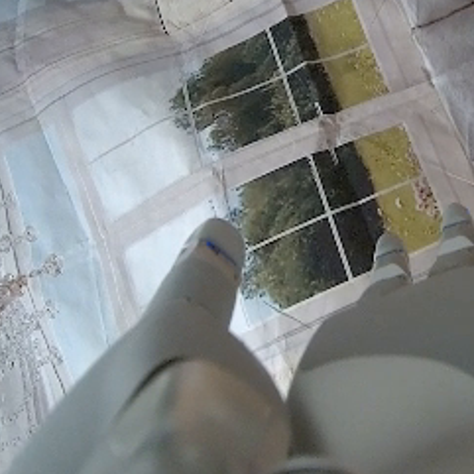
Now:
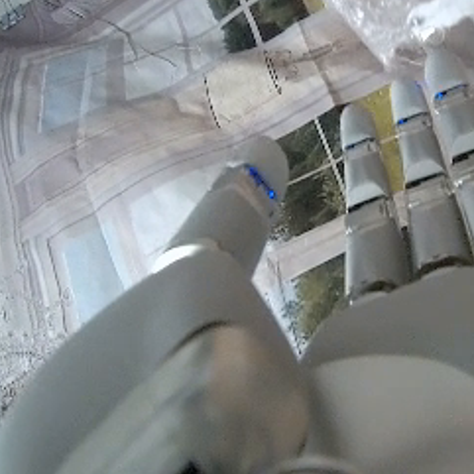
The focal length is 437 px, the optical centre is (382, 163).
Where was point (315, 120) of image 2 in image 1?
[267, 31]
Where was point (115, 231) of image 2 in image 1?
[57, 136]
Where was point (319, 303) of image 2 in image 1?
[263, 212]
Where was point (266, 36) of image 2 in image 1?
out of view
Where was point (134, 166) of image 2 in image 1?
[76, 69]
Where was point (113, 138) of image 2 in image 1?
[53, 40]
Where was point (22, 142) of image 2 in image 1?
out of view
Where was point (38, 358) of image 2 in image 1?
out of view
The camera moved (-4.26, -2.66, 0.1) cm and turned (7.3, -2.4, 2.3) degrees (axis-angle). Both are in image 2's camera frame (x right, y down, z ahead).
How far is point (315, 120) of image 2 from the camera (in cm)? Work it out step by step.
Match in image 1: (267, 31)
Lens distortion: small, but non-square pixels can throw off triangulation
Estimated depth ≈ 63.0 cm
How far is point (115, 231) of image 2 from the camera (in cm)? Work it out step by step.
Match in image 1: (57, 136)
Lens distortion: small, but non-square pixels can throw off triangulation
Estimated depth ≈ 61.8 cm
